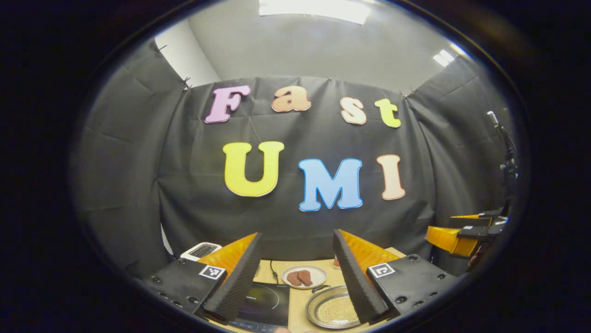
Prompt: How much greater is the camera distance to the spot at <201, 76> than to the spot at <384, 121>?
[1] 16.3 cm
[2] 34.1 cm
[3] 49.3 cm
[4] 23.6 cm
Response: [2] 34.1 cm

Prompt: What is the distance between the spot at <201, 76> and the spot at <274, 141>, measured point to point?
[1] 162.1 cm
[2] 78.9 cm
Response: [1] 162.1 cm

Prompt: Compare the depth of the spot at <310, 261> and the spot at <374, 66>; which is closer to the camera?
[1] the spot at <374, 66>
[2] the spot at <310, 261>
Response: [2] the spot at <310, 261>

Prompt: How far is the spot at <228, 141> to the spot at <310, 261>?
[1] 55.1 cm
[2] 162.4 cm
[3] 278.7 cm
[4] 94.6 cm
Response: [4] 94.6 cm

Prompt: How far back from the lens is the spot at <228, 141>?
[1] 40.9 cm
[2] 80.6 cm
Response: [2] 80.6 cm

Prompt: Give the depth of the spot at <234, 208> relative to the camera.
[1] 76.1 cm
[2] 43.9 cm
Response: [1] 76.1 cm

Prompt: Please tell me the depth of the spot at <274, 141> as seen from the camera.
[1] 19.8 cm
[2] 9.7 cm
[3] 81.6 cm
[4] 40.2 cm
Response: [3] 81.6 cm

